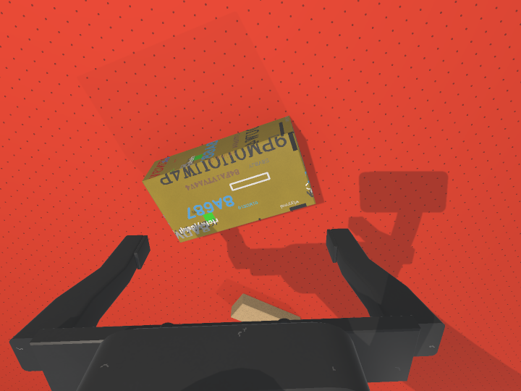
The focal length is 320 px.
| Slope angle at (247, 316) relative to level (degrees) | 0 |
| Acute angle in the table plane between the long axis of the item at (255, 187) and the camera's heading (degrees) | 71 |
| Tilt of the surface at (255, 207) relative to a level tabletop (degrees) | 0 |
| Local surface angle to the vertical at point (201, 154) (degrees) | 0 |
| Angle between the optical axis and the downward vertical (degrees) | 32 |
